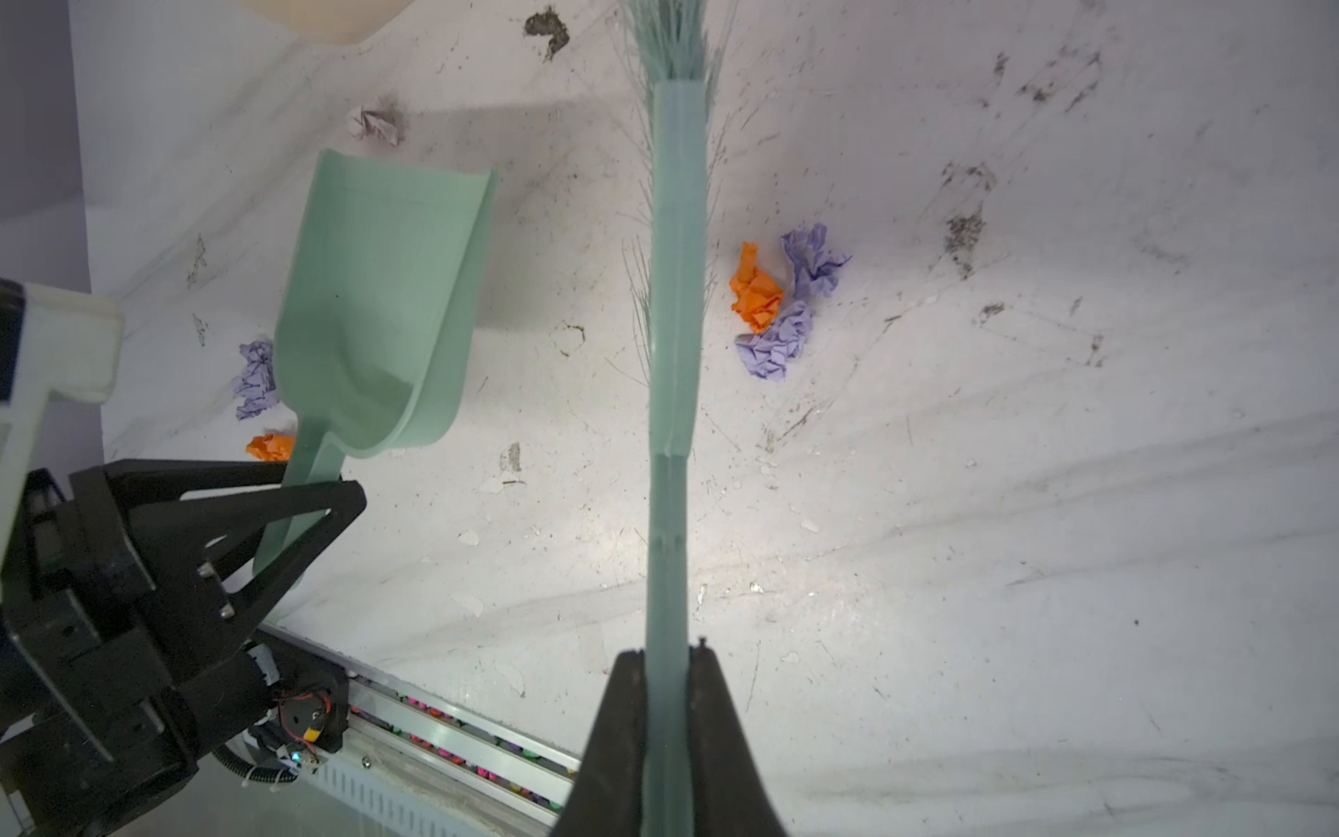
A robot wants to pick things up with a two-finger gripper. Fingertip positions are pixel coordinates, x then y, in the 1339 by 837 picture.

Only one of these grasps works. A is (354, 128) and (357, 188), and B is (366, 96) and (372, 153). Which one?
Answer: B

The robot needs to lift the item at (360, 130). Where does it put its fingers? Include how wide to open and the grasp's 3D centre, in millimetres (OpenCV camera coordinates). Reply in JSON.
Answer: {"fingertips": [[366, 95], [371, 154]], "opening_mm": 37, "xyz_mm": [-203, -182, 326]}

